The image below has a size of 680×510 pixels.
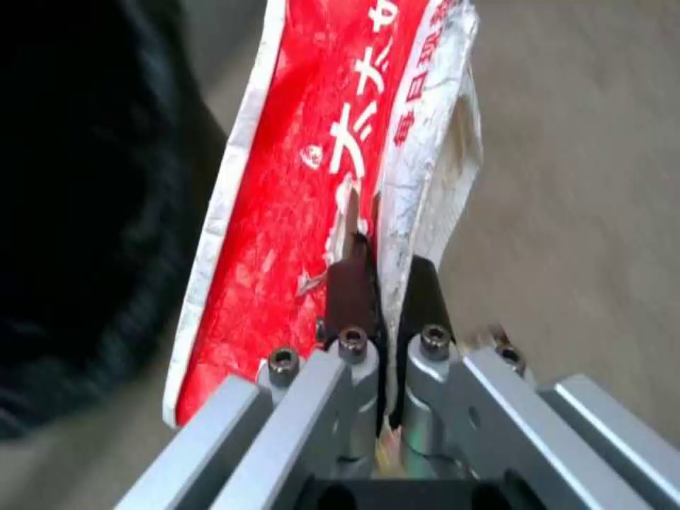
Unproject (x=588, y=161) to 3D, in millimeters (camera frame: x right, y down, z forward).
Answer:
(409, -118, 566)

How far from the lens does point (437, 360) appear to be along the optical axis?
0.296 feet

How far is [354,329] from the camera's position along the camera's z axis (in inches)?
3.78

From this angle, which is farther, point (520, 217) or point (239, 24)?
point (239, 24)

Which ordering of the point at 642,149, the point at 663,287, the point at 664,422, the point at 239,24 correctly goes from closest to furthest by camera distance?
1. the point at 664,422
2. the point at 663,287
3. the point at 642,149
4. the point at 239,24

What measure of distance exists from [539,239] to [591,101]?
0.900ft

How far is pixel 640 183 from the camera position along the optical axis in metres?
0.537

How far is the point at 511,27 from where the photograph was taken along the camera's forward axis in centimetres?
74.3

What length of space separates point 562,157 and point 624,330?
0.237 m

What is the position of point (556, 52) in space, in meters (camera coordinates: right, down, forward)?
(0.435, -0.309, 0.691)

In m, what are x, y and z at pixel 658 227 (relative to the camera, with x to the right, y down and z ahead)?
(0.464, -0.032, 0.500)

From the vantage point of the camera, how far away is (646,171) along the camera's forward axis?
545 mm

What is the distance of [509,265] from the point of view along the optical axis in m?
0.499

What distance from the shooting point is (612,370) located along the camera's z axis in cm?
42.3

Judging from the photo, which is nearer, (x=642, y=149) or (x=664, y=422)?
(x=664, y=422)

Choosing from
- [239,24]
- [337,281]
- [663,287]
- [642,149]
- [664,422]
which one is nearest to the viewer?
[337,281]

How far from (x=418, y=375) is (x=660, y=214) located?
0.622 m

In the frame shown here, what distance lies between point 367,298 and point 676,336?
1.741 feet

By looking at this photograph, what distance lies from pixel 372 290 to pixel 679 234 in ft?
2.002

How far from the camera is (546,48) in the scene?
70.0 cm

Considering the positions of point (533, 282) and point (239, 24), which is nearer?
point (533, 282)

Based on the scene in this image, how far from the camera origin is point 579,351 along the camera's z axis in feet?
1.433

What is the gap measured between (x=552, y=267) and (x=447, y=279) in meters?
0.149
